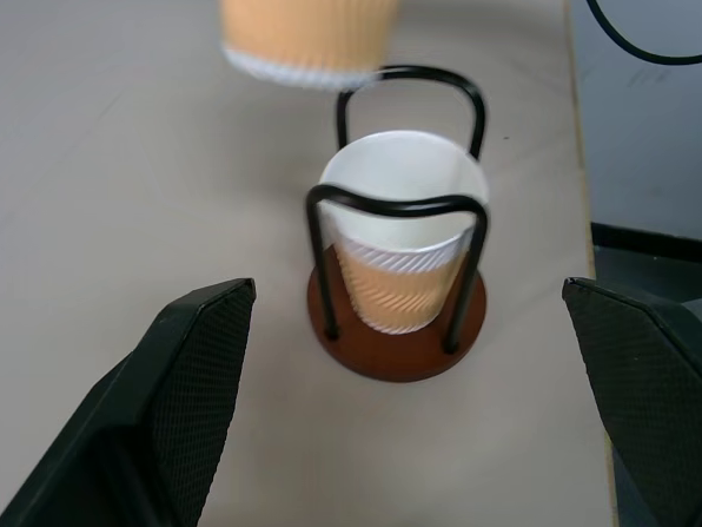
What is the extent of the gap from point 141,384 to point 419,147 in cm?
17.7

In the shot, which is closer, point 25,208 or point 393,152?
point 393,152

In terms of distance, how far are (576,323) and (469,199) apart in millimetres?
71

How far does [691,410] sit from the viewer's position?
0.207 ft

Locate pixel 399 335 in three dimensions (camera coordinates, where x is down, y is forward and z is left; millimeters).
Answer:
(39, 255, -27)

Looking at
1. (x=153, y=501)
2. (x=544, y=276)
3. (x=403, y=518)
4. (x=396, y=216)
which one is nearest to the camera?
(x=153, y=501)

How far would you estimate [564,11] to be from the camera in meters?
0.434

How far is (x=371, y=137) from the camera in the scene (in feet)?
0.693

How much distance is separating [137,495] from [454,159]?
0.603ft

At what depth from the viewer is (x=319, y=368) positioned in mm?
255

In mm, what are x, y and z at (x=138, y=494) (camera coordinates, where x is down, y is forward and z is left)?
(30, 61, 28)

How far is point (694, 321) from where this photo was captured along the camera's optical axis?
0.071 meters

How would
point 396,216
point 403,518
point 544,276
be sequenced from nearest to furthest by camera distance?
point 396,216 < point 403,518 < point 544,276

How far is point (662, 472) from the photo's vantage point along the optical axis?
0.227 ft

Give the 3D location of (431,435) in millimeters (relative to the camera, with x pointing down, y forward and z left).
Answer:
(86, 232, -40)

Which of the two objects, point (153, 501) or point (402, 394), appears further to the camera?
point (402, 394)

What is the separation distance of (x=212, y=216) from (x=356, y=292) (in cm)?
13.9

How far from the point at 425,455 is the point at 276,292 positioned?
12.6 centimetres

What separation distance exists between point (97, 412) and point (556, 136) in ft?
1.185

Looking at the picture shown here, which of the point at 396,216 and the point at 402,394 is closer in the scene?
the point at 396,216

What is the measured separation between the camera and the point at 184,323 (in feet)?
0.241

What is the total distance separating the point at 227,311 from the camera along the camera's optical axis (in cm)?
8.8

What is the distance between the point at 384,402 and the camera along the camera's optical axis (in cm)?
24.3
